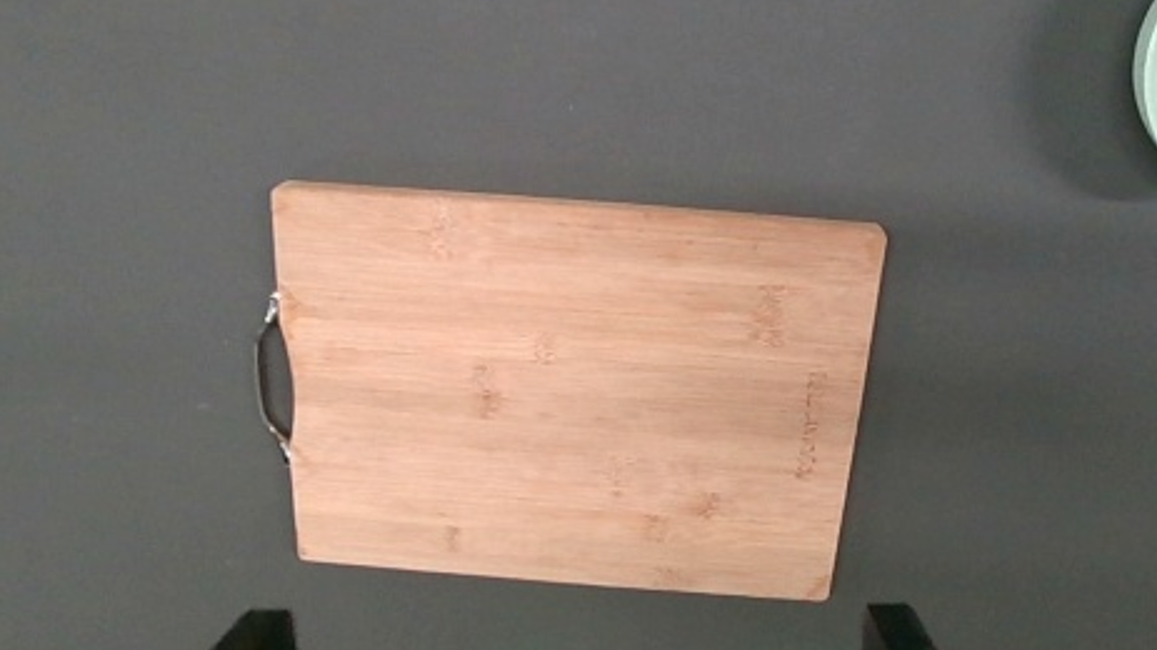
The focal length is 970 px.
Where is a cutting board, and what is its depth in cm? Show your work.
Location: (573, 426)
Opposite edges: (290, 370), (860, 413)
Size in the image = sqrt((860 - 290)^2 + (413 - 370)^2) = 572 px
Physical size: about 32.8 cm
Distance = focal length * physical size / size in the image = 970 * 32.8 / 572 = 55.6 cm
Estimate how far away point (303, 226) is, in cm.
52.5
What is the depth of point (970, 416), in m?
0.563
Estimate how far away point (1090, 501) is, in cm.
57.8
